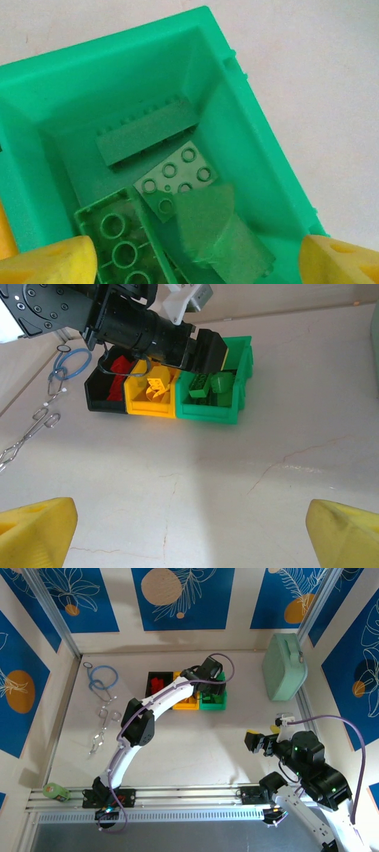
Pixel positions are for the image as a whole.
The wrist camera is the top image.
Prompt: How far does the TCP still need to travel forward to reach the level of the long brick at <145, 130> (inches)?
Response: The long brick at <145, 130> is 4 inches ahead.

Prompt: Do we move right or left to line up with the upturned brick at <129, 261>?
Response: It's left for the upturned brick at <129, 261>.

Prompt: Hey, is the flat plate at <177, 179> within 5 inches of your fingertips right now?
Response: yes

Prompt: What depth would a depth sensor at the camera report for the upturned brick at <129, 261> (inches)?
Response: Maybe 6 inches.

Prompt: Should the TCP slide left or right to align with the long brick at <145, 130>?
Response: I'm going with left.

